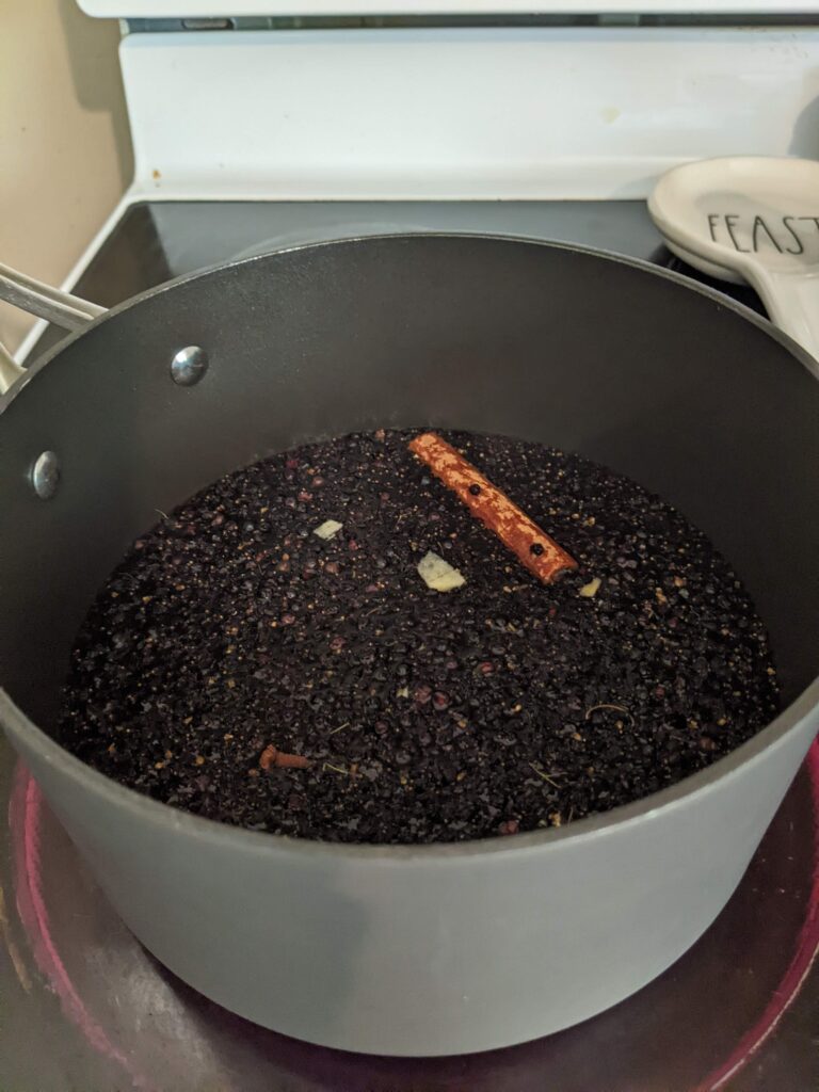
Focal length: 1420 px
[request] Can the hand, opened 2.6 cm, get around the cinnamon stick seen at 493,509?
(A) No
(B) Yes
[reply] (B)
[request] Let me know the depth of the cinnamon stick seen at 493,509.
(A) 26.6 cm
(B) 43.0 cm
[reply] (B)
